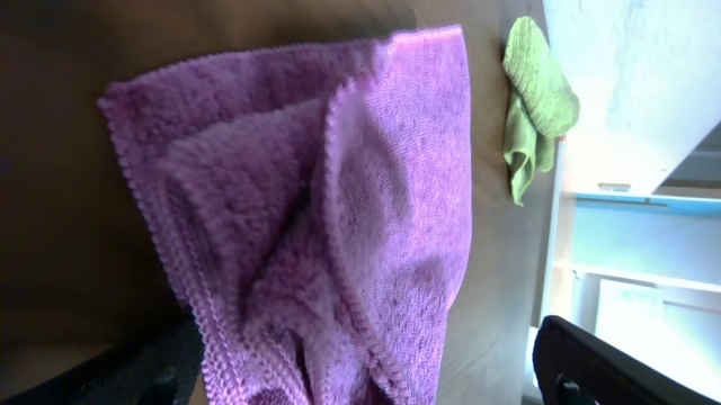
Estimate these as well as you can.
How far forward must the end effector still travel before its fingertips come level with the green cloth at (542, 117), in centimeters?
34.4 cm
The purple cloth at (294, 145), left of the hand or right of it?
left
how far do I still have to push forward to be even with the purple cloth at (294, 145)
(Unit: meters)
0.018 m
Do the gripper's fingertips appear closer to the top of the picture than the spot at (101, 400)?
yes
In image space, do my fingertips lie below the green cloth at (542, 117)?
yes
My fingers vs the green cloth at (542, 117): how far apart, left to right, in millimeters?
right: 203 mm
